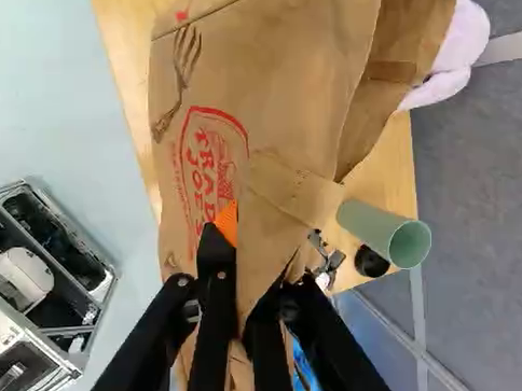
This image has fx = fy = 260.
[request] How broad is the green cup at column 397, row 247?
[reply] roughly 7.6 cm
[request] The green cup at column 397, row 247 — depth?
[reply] About 47.9 cm.
